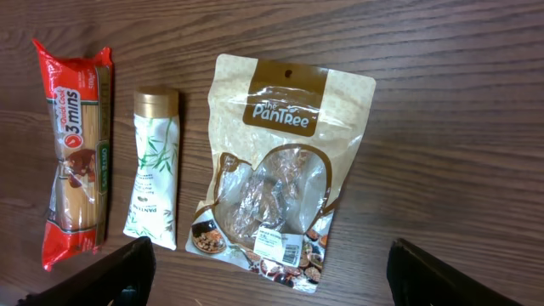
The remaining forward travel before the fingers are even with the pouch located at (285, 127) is 6.9 inches.
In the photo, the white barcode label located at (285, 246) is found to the right of the gripper.
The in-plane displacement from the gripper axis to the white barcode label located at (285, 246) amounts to 0.6 inches to the right and 5.4 inches down.
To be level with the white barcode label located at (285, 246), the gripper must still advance 5.8 inches.
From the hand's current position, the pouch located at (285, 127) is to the right.
